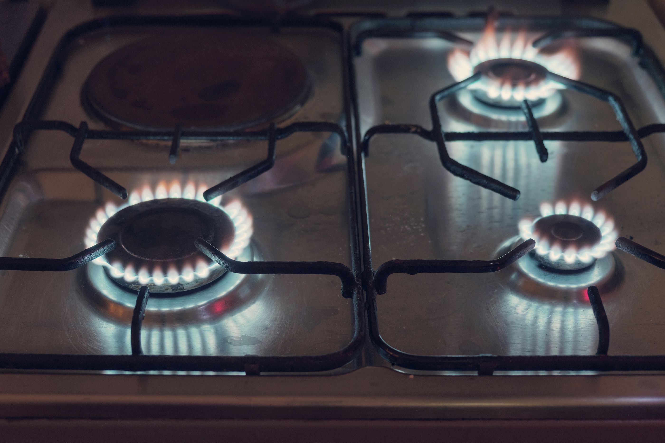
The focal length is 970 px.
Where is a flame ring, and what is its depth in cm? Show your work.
Position in the image: (172, 273)
Edges: (86, 246), (252, 225)
Span in the image = sqrt((252 - 86)**2 + (246 - 225)**2) = 167 px
Physical span ~ 11.3 cm
Distance = focal length * physical span / span in the image = 970 * 11.3 / 167 = 65.6 cm
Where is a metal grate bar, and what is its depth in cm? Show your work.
Position in the image: (176, 141)
Edges: (16, 141), (346, 144)
Span in the image = sqrt((346 - 16)**2 + (144 - 141)**2) = 330 px
Physical span ~ 24.8 cm
Distance = focal length * physical span / span in the image = 970 * 24.8 / 330 = 72.9 cm
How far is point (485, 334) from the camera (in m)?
0.623
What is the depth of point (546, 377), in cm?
58.2
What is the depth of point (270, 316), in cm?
63.2
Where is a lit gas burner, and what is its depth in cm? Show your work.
Position in the image: (167, 236)
Edges: (87, 246), (251, 226)
Span in the image = sqrt((251 - 87)**2 + (246 - 226)**2) = 165 px
Physical span ~ 11.0 cm
Distance = focal length * physical span / span in the image = 970 * 11.0 / 165 = 64.7 cm
